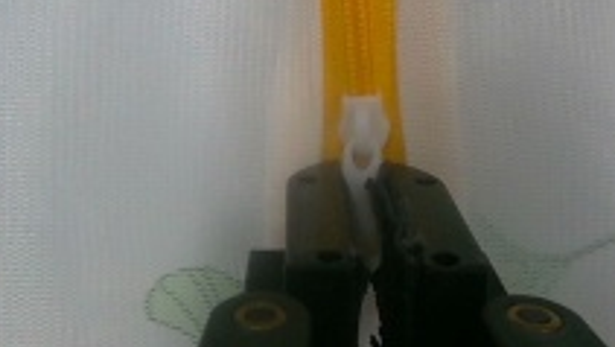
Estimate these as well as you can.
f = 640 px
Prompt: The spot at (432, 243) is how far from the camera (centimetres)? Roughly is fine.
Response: From the lens, the spot at (432, 243) is about 8cm away.

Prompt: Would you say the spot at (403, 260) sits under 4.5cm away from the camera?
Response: no

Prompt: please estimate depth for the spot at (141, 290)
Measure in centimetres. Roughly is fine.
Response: In this image, the depth of the spot at (141, 290) is roughly 11cm.

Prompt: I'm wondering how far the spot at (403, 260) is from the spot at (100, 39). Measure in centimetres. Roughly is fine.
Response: The segment joining the spot at (100, 39) and the spot at (403, 260) has a length of 7cm.

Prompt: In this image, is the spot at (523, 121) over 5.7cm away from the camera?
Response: yes

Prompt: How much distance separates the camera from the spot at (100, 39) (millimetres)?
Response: The range from the camera to the spot at (100, 39) is 117mm.

